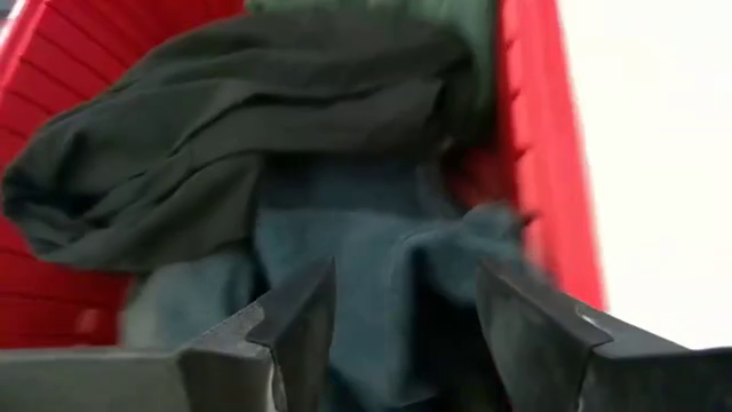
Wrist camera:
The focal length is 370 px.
Determine whether the cloth seen at 130,181 is positioned to the right of the gripper in the frame. Answer: no
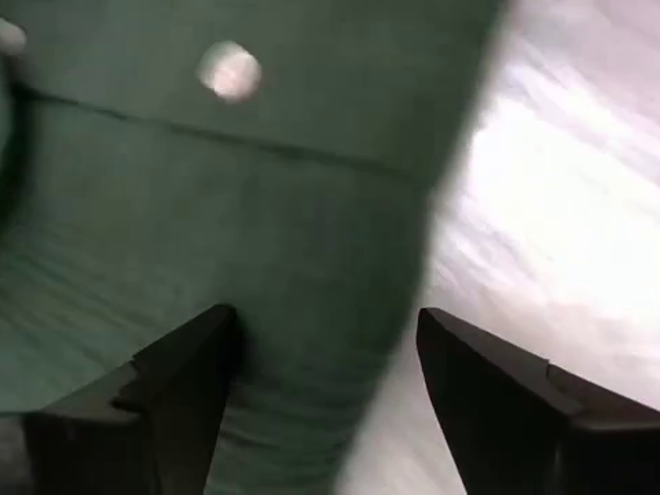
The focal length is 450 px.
Determine whether the green cloth seen at 190,201 is positioned to the right of the gripper in the frame. Answer: no
